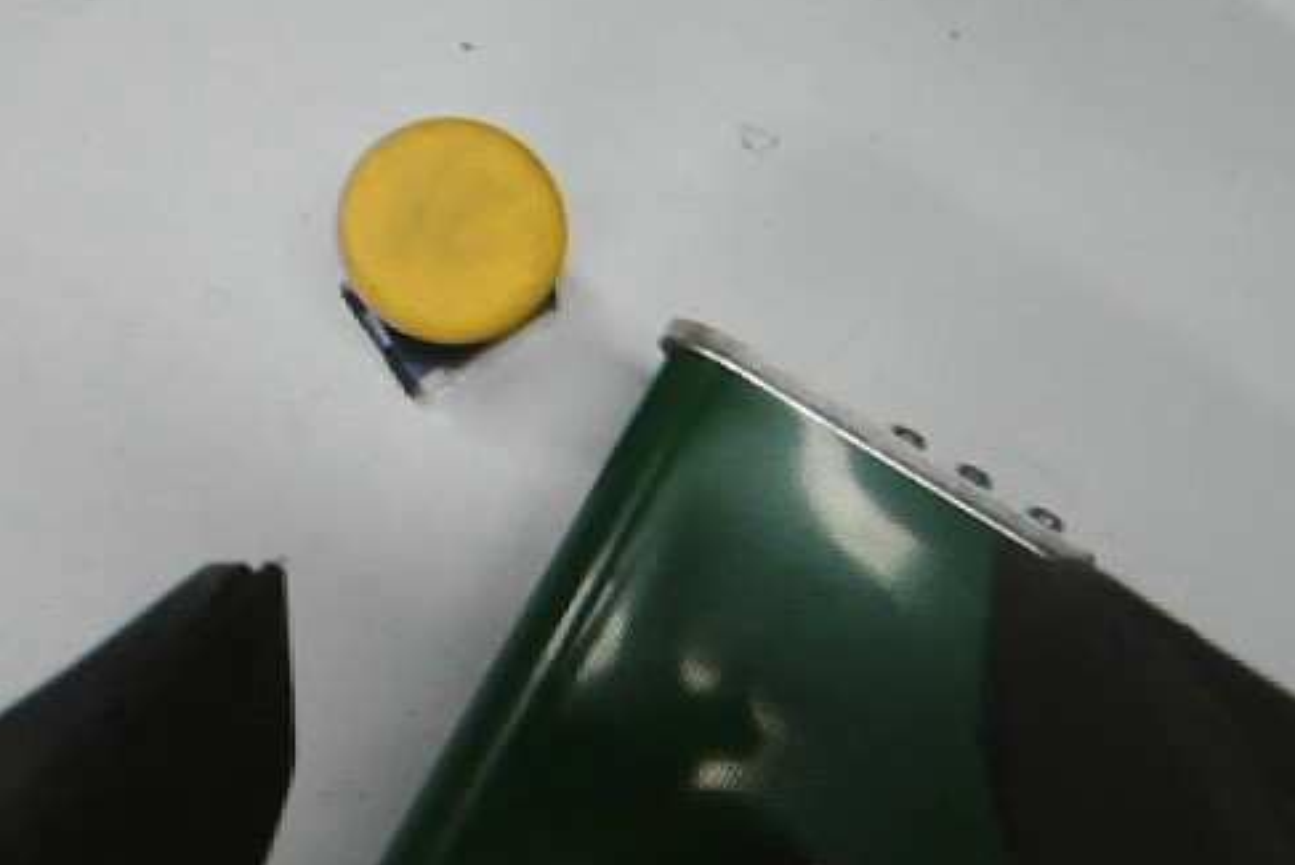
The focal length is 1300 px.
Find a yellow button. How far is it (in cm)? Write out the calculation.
Pixel: (456, 230)
Edge pixels: (341, 230), (565, 230)
Apparent span = 565 - 341 = 224 px
Real span: about 3.7 cm
Depth = focal length * real span / apparent span = 1300 * 3.7 / 224 = 21.5 cm
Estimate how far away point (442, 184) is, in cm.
21.8
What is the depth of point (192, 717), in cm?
9.6
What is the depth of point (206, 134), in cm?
29.0
